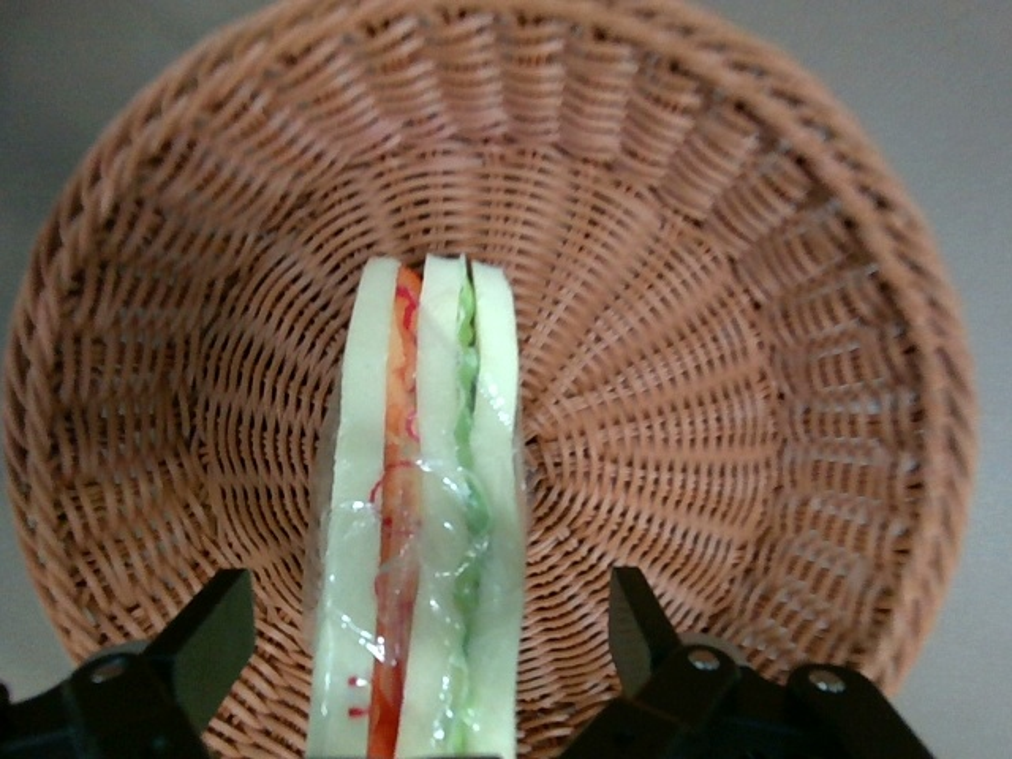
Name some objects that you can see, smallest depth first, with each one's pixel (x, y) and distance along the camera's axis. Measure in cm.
- wrapped sandwich: [419, 547]; 14.5 cm
- brown wicker basket: [747, 388]; 21.8 cm

